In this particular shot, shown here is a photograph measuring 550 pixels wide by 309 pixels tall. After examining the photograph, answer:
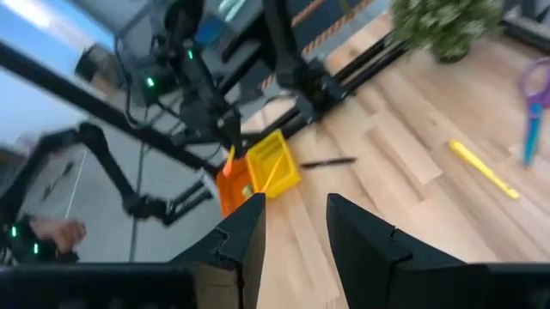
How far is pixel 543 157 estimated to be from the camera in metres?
0.424

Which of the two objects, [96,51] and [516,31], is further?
[96,51]

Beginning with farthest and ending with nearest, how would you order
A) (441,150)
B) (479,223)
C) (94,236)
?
(94,236) > (441,150) > (479,223)

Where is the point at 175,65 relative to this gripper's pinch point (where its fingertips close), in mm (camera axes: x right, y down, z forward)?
(-168, -166, 341)

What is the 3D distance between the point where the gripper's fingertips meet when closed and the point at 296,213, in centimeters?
55.4

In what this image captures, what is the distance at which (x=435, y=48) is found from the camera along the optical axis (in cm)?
49.4

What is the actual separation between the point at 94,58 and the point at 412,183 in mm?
4849

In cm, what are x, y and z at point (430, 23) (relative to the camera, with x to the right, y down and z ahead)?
(26.3, -22.2, 45.9)

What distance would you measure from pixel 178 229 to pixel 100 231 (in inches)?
54.35

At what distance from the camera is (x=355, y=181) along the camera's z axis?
1.956 feet

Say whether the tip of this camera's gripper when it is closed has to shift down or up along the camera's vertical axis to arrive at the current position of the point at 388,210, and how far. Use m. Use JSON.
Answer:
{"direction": "down", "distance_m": 0.085}

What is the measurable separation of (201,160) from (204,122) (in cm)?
31.3

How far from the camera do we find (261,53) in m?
0.999

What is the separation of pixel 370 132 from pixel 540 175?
29.1 cm

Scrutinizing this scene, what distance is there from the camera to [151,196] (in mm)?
849

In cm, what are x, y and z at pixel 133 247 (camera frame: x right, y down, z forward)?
(-126.3, 83.0, 251.4)

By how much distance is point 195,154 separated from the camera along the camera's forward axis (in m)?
0.755

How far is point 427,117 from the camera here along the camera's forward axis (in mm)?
563

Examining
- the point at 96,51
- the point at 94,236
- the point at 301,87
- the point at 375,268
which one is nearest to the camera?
the point at 375,268

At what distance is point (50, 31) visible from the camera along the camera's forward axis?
4.371 metres

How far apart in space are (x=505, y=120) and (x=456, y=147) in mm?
88

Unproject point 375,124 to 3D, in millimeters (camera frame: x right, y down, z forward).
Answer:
(233, -71, 628)

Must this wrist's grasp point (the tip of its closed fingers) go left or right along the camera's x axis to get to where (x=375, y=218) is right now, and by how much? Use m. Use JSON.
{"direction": "right", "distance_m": 0.020}

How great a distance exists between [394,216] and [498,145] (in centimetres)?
21.1

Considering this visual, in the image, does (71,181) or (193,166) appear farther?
(71,181)

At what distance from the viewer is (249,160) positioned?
74.7cm
